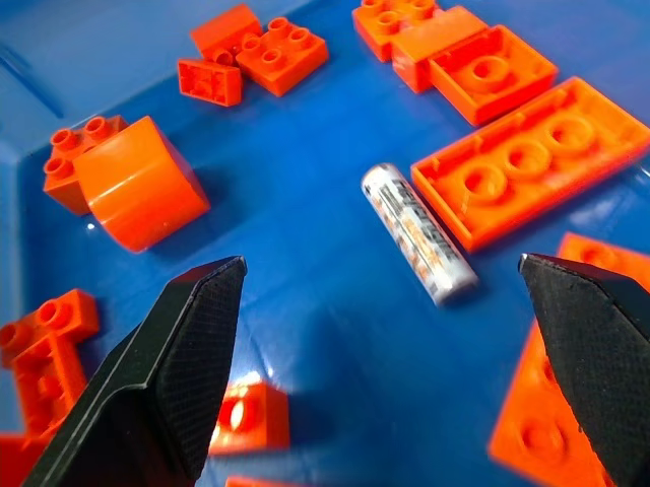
how far away is the battery at (419,231) from the camera in this shot
Report lengths in centimeters. No need to be exact. Tell me briefly.
The battery at (419,231) sits about 12 centimetres away.
Identify the one closer to the camera: the spot at pixel (319,47) or the long flat brick at (528,156). Tell me briefly.
The long flat brick at (528,156) sits closer.
Between the spot at pixel (458,303) and the spot at pixel (513,47), which is nearer the lens? Tell me briefly.
The spot at pixel (458,303) is closest.
